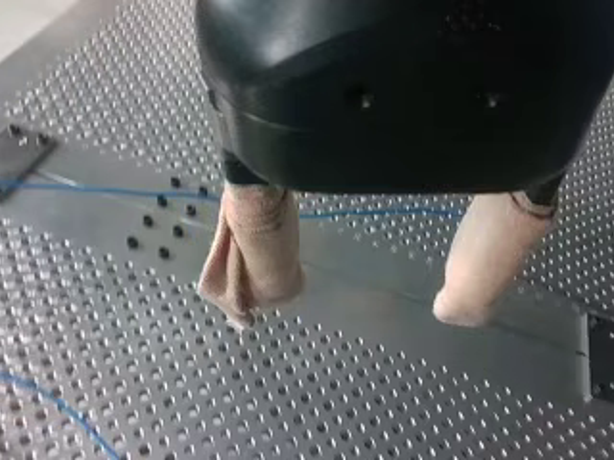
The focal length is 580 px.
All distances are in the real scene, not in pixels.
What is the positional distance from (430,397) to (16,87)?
1.813ft

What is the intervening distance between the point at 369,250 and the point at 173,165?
226 mm

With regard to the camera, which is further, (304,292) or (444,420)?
(304,292)

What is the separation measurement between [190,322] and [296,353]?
0.311 ft

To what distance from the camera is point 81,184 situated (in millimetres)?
592

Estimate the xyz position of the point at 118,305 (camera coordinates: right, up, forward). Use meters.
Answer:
(-0.160, -0.065, 0.507)

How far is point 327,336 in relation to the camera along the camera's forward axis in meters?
0.520

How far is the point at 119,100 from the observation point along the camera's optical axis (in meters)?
0.689

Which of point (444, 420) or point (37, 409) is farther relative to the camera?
point (444, 420)

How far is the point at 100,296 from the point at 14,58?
35.8 cm

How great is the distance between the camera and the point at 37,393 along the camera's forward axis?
44.8 centimetres

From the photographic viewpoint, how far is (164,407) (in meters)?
0.454

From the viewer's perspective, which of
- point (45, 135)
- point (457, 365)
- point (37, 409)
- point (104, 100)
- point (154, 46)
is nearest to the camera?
point (37, 409)

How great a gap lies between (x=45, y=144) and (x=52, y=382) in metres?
0.268

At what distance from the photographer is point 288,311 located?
53.1 cm

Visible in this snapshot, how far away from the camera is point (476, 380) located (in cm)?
51.4

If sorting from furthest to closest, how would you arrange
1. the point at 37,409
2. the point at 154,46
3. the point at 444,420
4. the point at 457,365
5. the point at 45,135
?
the point at 154,46
the point at 45,135
the point at 457,365
the point at 444,420
the point at 37,409

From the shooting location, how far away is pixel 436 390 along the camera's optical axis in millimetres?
501

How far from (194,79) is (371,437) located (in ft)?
1.596

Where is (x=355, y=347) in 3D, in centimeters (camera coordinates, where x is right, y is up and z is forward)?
(4.4, -10.6, 51.6)

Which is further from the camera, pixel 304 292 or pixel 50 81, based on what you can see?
pixel 50 81

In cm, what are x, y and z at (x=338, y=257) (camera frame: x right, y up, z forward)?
(3.2, -2.8, 58.3)

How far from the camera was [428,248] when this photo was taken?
611 mm
